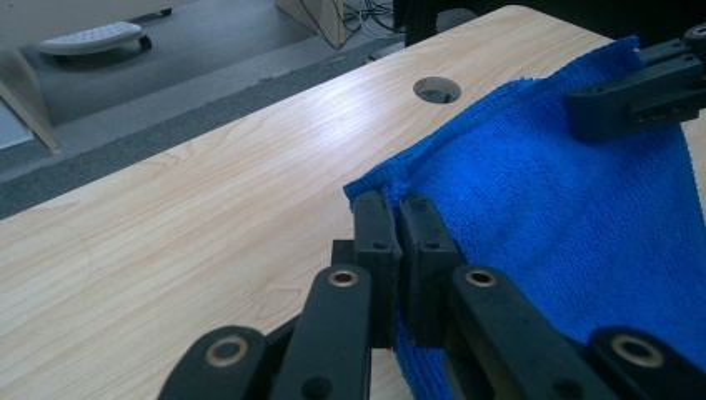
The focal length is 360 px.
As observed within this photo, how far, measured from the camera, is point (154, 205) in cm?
27.8

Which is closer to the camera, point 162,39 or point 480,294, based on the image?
point 480,294

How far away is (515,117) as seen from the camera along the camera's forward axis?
0.473 ft

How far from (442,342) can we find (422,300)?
0.010m

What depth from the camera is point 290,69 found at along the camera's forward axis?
1.469 meters

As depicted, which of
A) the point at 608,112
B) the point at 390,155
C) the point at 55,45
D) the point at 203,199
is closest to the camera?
the point at 608,112

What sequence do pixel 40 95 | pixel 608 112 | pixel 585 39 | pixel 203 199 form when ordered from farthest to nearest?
pixel 40 95
pixel 585 39
pixel 203 199
pixel 608 112

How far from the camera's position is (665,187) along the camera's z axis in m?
0.149

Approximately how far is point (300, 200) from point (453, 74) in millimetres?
234

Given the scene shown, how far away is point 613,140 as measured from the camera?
0.476ft

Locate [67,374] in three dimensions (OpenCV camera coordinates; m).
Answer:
(-0.160, 0.098, 0.201)

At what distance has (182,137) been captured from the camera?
119.9 cm

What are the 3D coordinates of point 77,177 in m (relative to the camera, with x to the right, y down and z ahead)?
(-0.839, -0.066, 1.093)

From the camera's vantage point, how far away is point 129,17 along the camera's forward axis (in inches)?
43.75

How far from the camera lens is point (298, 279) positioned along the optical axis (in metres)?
0.238

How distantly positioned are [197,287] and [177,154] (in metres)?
0.138

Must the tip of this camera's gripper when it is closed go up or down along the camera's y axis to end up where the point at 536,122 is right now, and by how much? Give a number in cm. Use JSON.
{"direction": "up", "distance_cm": 3.7}

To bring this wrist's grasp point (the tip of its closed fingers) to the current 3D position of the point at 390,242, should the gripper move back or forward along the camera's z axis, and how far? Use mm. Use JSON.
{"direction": "back", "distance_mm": 31}

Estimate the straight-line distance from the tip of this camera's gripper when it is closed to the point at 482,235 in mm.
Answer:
38

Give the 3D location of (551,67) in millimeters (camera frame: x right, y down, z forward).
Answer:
(225, -148, 402)

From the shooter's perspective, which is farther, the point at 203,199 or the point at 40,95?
the point at 40,95

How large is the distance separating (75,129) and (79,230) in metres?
1.258

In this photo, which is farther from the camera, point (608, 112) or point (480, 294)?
point (608, 112)

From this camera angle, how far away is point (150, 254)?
0.822 ft

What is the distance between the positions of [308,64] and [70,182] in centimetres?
94.0

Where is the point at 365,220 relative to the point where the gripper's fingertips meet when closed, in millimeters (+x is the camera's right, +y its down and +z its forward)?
(-7, -1, -20)

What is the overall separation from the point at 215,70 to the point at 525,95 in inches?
60.49
